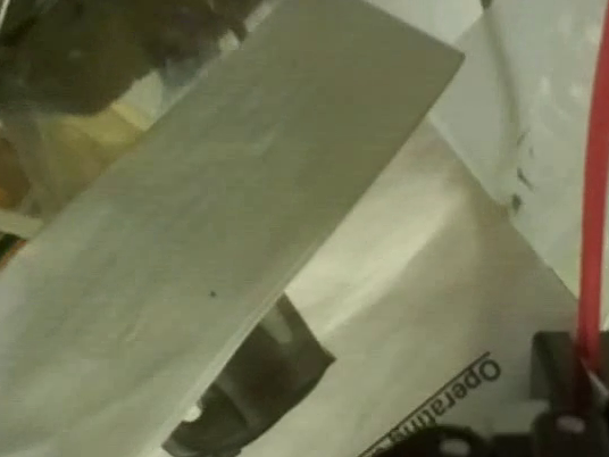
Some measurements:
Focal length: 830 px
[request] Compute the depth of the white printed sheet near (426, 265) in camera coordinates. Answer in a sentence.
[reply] It's 0.184 m away.
